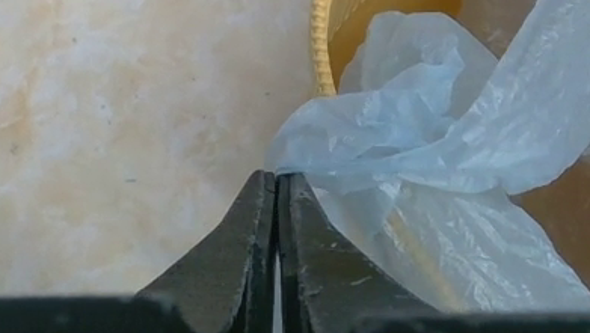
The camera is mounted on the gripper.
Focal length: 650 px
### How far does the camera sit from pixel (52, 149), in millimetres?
446 mm.

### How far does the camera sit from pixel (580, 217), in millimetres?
363 mm.

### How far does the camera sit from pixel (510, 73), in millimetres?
154 mm.

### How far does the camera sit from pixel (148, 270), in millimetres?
440 mm.

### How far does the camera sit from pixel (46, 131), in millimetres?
448 mm.

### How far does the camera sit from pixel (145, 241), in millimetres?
443 mm.

